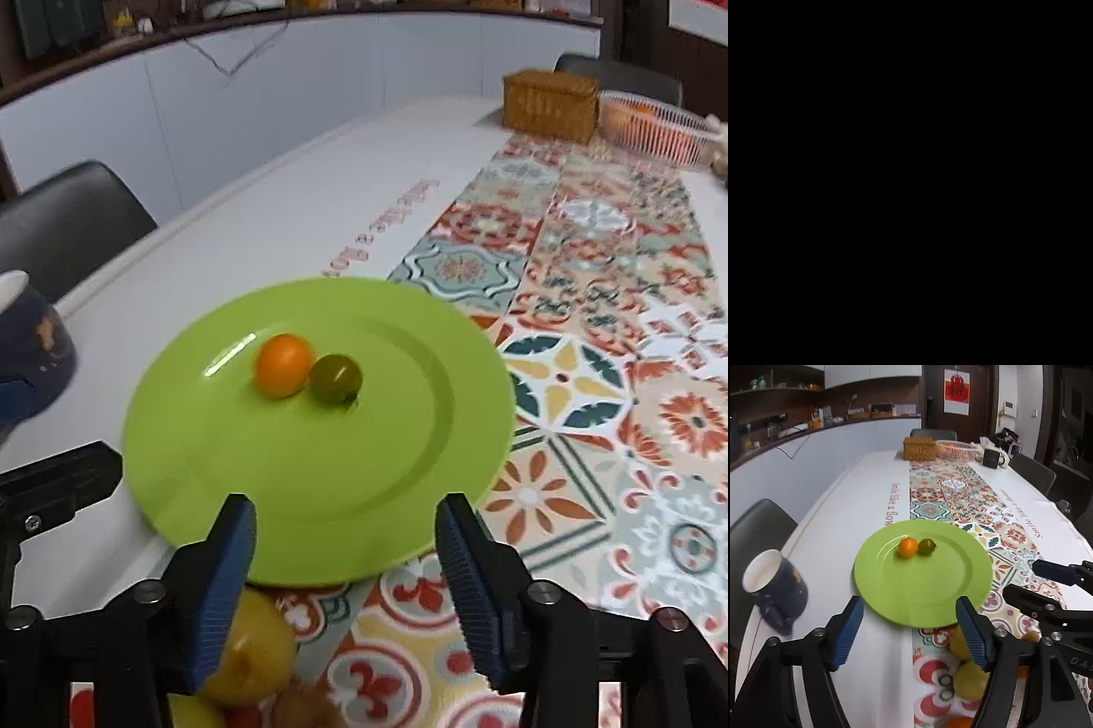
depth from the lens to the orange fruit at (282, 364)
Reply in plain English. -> 26.1 cm or so.
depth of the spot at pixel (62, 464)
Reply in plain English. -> 10.3 cm or so.
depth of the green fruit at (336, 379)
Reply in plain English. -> 25.1 cm or so.
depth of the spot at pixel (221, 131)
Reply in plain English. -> 109.0 cm or so.
